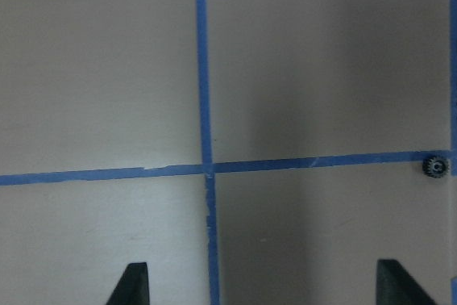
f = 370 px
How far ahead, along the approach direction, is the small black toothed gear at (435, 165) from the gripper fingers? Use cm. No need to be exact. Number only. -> 20
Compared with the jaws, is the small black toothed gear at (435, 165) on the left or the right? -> right
